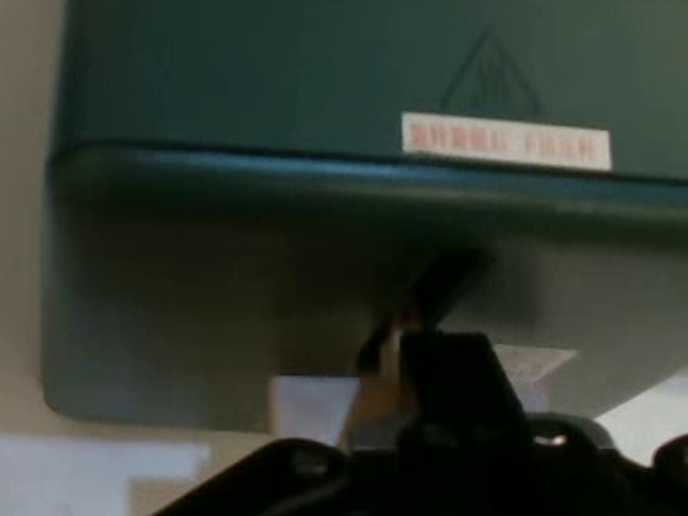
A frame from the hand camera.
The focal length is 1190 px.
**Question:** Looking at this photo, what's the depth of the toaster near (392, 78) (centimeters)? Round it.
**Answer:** 17 centimeters

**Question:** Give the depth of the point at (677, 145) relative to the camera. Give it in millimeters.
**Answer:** 178 millimeters

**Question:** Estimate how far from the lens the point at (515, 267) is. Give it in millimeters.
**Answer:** 187 millimeters

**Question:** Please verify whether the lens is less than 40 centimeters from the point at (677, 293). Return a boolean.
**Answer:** true

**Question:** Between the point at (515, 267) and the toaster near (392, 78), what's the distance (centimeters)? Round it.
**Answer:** 4 centimeters

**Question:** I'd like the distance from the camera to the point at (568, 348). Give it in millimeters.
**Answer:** 227 millimeters

